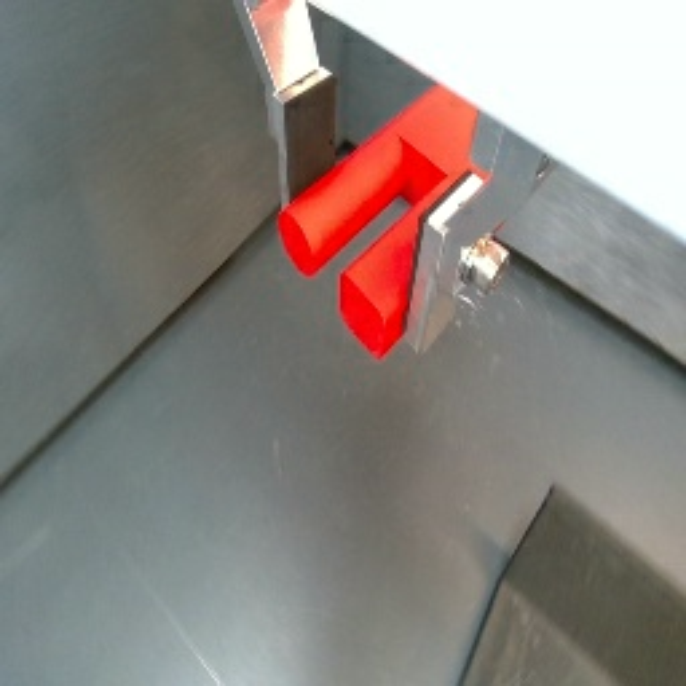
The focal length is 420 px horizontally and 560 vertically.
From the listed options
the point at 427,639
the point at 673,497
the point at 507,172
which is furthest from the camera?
the point at 673,497

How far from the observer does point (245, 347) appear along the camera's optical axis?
249mm

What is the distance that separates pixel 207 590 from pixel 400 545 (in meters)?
0.091

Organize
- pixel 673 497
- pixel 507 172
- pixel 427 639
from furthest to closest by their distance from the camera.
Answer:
pixel 673 497 > pixel 427 639 > pixel 507 172

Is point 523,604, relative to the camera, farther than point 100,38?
No

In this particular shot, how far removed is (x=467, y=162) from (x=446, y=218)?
0.064m

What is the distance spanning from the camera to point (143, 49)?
233 millimetres

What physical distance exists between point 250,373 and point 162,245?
0.251 ft

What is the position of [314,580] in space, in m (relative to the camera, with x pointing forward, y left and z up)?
(0.194, 0.009, -0.082)

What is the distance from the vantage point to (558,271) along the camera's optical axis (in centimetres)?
26.6

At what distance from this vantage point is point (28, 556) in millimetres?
194

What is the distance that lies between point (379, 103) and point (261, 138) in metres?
0.094

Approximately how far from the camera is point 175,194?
24.7cm

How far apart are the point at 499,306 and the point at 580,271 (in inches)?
2.01

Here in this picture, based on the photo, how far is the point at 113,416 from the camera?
226 mm

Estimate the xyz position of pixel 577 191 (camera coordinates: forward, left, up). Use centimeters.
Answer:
(26.1, -15.2, 7.3)

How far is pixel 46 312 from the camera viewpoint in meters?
0.210

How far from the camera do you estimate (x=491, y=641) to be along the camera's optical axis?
179 mm

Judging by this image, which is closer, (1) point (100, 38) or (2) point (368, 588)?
(2) point (368, 588)

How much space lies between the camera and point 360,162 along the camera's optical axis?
0.164 m

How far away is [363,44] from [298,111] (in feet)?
0.675

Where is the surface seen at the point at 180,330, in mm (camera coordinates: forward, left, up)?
(252, 93, 7)

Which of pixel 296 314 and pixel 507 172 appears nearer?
pixel 507 172
